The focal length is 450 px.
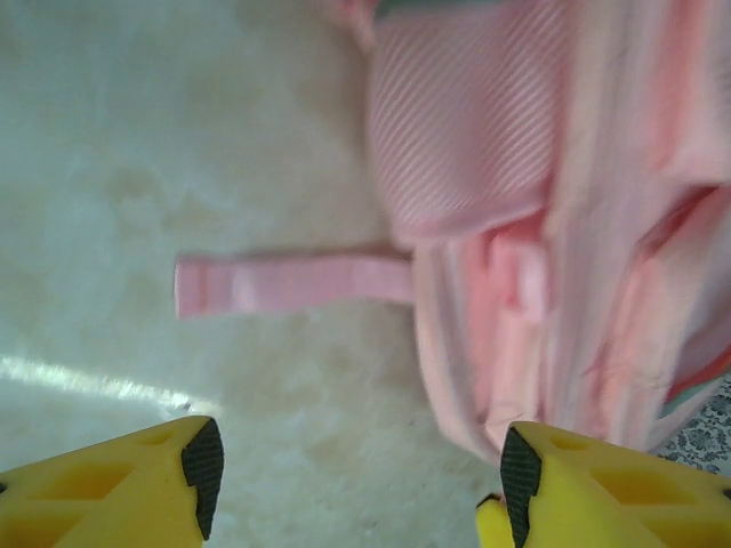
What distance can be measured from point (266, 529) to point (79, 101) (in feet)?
0.86

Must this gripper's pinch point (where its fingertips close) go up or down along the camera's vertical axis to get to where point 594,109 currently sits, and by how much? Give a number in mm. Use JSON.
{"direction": "up", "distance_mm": 90}

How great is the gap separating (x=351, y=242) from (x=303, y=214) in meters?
0.04

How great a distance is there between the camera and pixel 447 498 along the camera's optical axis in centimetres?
41.2

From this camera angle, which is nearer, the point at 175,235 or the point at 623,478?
the point at 623,478

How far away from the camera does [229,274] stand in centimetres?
21.1

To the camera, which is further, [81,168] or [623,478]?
[81,168]

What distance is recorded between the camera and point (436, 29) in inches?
5.41

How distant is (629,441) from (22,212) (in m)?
0.29

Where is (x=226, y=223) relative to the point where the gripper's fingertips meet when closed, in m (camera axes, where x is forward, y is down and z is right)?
(0.108, -0.059, -0.060)

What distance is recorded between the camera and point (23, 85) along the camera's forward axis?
14.6 cm

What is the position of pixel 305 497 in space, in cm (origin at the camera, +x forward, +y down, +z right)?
(29.7, 14.6, -3.5)

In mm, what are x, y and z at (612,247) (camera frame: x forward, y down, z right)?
(178, -12, 102)

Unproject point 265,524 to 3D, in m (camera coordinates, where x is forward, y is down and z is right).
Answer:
(0.284, 0.157, -0.059)

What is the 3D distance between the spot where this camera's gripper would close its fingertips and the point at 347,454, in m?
0.23

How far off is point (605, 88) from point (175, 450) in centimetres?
15.8

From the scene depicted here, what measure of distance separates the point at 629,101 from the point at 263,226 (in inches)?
6.05

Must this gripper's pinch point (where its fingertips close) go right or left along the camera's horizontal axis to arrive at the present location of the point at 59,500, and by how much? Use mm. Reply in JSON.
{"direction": "left", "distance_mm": 42}

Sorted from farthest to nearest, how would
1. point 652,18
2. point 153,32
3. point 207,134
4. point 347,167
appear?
point 347,167
point 207,134
point 153,32
point 652,18

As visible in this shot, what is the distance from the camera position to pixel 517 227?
177 mm

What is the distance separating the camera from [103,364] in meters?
0.19

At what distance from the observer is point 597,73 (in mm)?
141

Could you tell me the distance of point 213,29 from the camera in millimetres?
172

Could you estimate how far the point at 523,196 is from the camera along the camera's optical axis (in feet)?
0.54

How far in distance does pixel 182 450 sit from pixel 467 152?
0.13m

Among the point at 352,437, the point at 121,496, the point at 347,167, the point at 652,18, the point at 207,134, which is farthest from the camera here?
the point at 352,437
